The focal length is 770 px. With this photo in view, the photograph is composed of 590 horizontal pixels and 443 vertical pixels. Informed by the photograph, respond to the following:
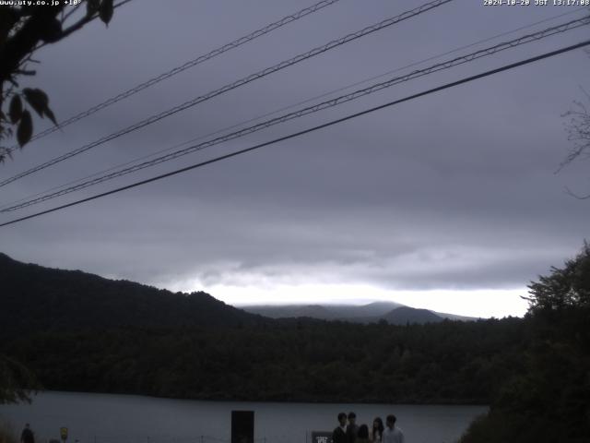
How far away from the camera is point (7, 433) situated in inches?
850

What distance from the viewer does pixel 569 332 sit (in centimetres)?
1698

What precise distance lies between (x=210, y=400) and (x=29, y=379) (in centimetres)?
5169

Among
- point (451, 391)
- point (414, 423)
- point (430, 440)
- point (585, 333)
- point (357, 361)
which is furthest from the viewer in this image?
point (357, 361)

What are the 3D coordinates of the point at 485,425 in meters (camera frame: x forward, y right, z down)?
(20.12, 5.00, 5.34)

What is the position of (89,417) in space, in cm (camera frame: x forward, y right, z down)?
(5072, -1357, 1296)

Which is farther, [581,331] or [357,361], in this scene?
[357,361]

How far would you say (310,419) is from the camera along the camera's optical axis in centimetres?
4947

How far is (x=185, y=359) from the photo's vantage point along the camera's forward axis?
2884 inches

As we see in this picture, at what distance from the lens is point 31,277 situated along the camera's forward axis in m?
60.1

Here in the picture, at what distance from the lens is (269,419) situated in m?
50.9

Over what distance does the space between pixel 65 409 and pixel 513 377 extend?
40.7m

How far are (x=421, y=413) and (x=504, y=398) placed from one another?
1193 inches

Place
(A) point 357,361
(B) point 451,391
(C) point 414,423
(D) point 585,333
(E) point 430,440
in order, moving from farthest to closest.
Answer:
(A) point 357,361 > (B) point 451,391 > (C) point 414,423 > (E) point 430,440 > (D) point 585,333

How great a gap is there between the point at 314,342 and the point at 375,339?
21.4ft

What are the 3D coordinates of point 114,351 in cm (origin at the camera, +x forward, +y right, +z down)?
(6919, -1626, 1169)

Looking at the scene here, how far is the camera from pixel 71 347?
2427 inches

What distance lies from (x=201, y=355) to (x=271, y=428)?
2977 centimetres

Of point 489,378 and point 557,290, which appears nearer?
point 557,290

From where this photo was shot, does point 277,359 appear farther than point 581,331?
Yes

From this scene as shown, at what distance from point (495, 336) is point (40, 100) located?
1786 inches

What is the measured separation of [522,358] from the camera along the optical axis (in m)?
26.6

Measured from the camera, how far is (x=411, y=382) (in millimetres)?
59281
